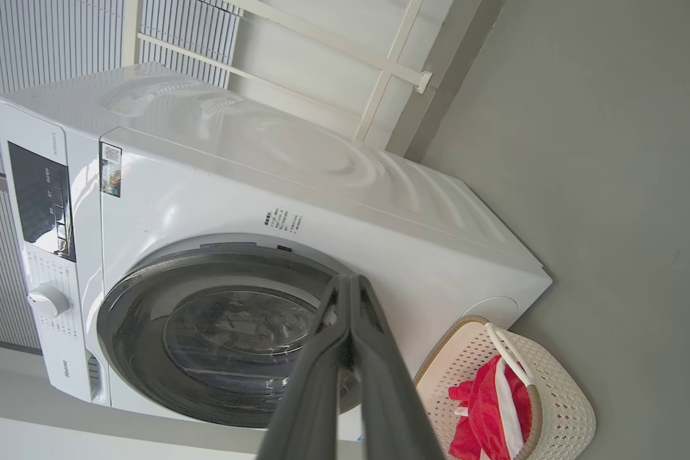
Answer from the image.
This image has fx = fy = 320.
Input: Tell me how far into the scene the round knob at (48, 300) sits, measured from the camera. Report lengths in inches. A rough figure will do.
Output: Depth: 19 inches.
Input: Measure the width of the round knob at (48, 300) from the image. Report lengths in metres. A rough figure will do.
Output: Somewhere near 0.05 metres.
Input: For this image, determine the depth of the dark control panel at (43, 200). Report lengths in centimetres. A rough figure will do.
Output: About 41 centimetres.
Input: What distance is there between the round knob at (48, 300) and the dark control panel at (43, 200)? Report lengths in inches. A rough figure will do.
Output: About 7 inches, straight-line.
